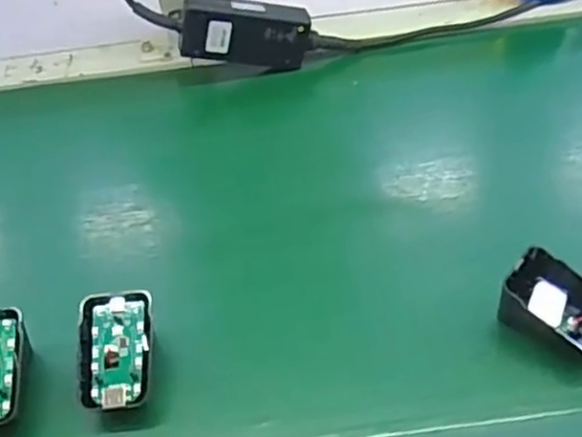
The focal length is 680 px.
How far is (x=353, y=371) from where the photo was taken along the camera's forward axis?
1.887 ft

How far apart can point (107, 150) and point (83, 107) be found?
0.067 meters

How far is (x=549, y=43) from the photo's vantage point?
0.697 m

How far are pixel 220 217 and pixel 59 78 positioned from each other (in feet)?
0.694

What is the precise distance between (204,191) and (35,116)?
18.4 cm

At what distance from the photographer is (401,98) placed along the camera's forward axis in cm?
67.1

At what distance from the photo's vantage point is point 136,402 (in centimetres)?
38.8

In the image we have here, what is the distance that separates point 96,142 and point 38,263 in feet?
0.481

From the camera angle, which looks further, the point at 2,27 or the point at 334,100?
the point at 2,27

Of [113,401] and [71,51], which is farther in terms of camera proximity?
[71,51]

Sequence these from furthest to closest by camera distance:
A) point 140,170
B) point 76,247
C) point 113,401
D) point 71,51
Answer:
point 71,51 > point 140,170 > point 76,247 > point 113,401

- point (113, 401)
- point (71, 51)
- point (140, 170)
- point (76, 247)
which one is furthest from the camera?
point (71, 51)

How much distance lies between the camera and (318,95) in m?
0.667

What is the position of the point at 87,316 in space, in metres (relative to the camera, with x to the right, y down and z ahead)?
(-0.124, 0.060, 0.411)

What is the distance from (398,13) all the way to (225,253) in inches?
11.39

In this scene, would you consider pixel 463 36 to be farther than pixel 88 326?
Yes

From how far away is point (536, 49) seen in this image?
0.692 m

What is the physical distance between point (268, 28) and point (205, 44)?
5.7cm

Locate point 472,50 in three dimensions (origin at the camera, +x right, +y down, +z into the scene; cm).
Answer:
(18.0, -16.7, 67.1)

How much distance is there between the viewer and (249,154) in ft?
2.110

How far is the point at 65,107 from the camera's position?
656mm

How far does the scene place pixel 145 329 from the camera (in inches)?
16.15

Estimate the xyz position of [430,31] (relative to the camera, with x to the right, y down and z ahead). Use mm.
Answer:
(137, -184, 664)
